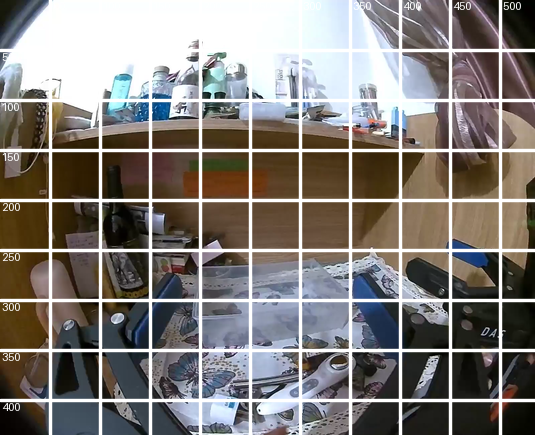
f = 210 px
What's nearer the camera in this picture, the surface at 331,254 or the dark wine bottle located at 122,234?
the dark wine bottle located at 122,234
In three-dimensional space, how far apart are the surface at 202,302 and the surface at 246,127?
34.2 cm
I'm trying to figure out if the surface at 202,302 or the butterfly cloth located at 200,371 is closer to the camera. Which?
the butterfly cloth located at 200,371
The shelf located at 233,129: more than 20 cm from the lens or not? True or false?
true
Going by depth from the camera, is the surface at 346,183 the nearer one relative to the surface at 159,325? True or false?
false
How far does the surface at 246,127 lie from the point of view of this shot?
26.7 cm
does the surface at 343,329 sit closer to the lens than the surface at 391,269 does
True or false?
true
